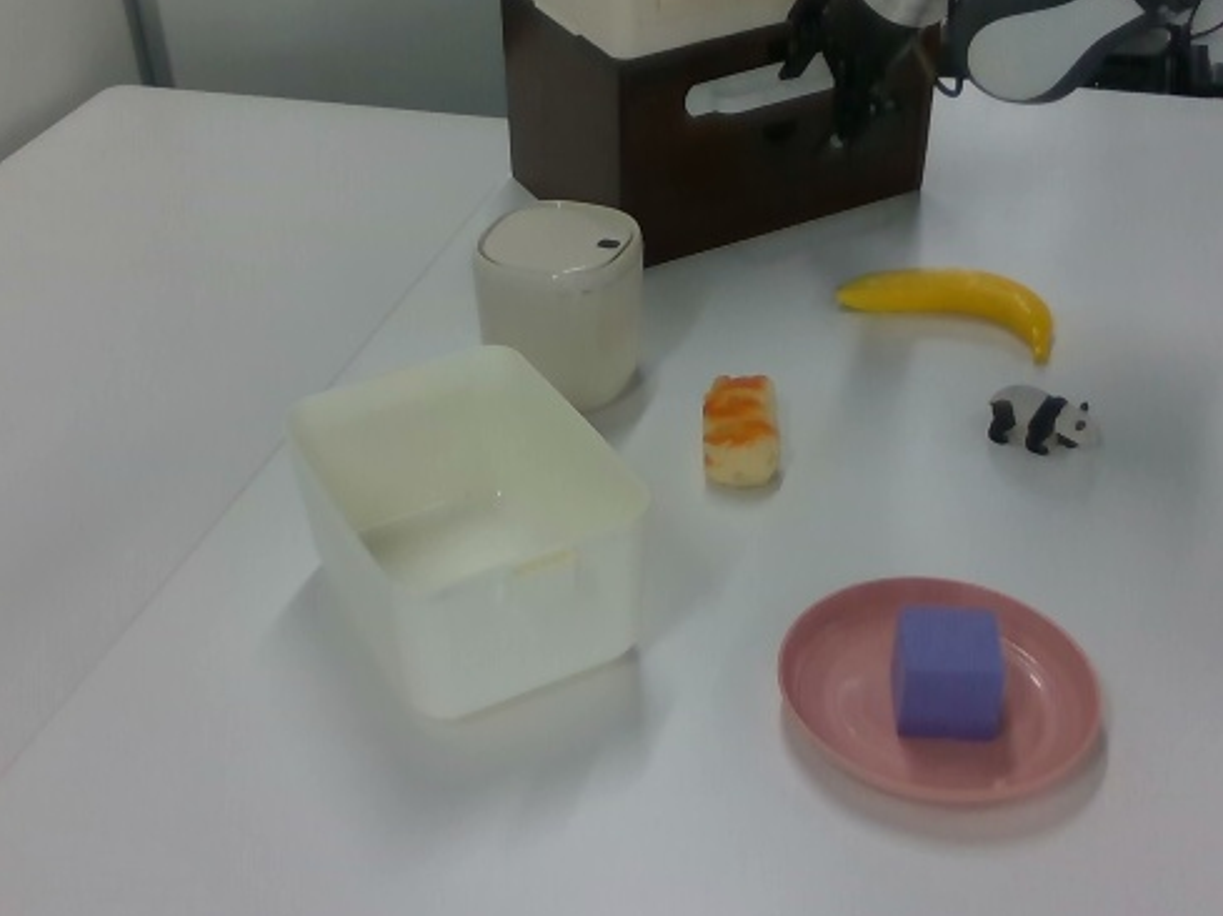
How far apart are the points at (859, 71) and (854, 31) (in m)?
0.048
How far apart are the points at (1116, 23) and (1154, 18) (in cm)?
2.3
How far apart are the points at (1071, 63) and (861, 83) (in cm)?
24.2
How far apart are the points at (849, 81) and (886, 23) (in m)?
0.082
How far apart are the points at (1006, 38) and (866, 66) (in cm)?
21.4
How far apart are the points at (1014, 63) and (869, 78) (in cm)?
21.3
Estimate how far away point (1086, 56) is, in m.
1.044
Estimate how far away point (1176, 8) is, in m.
0.997
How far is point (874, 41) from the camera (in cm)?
122.3
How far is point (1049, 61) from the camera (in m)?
1.050
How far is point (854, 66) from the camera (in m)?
1.272
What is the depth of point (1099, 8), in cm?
101.4
